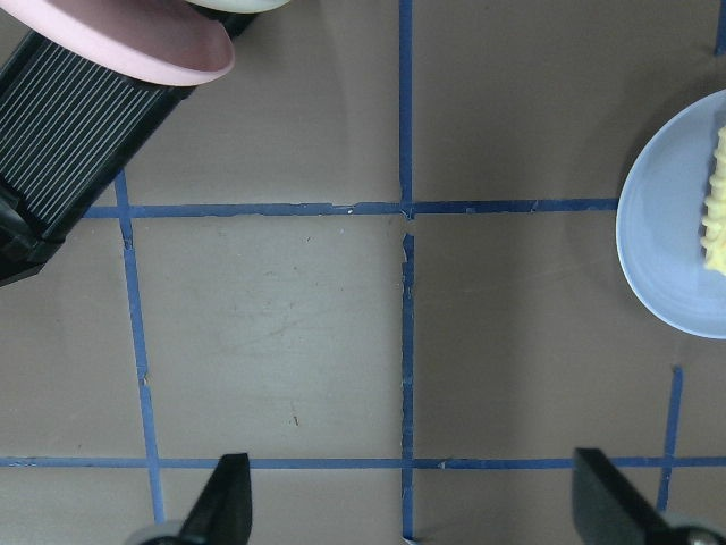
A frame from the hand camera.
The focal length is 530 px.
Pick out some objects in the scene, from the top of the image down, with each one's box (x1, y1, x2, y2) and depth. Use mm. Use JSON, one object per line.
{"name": "pink plate", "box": [0, 0, 235, 86], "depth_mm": 304}
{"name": "white plate", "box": [616, 91, 726, 338], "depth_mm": 431}

